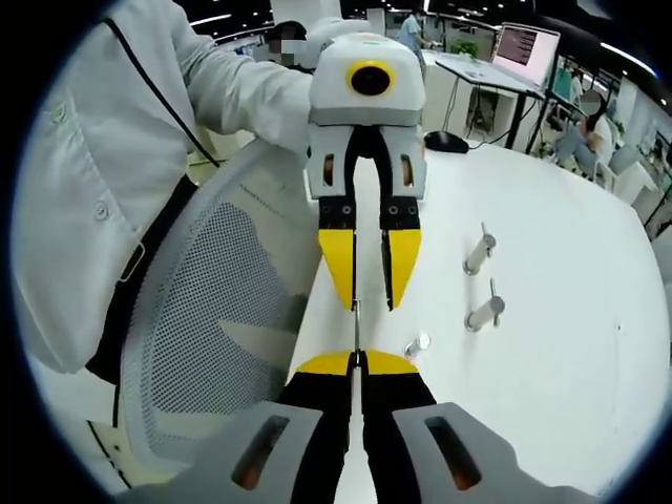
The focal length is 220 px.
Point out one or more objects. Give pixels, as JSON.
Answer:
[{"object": "cotter pin", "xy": [356, 320]}]

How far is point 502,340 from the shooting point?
0.213 m

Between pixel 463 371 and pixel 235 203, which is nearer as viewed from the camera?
pixel 463 371

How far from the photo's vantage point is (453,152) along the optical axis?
42.2 cm

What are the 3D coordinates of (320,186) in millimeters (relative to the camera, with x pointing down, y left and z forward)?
(-43, 18, 136)

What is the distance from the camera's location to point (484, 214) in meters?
0.321

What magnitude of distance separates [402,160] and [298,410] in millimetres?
151

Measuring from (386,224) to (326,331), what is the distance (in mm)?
170

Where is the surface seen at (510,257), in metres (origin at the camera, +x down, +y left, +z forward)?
(0.004, -0.245, 0.273)

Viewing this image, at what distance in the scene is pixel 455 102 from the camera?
1.403 metres

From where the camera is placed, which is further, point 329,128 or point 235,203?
point 235,203

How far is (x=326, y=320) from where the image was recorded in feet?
0.847

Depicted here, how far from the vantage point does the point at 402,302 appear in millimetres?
260

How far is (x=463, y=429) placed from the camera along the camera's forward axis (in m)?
0.042

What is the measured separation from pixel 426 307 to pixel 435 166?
291 mm

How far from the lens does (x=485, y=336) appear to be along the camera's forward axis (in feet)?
0.724

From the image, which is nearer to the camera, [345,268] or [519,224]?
[345,268]

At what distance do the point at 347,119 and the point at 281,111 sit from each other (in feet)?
0.411
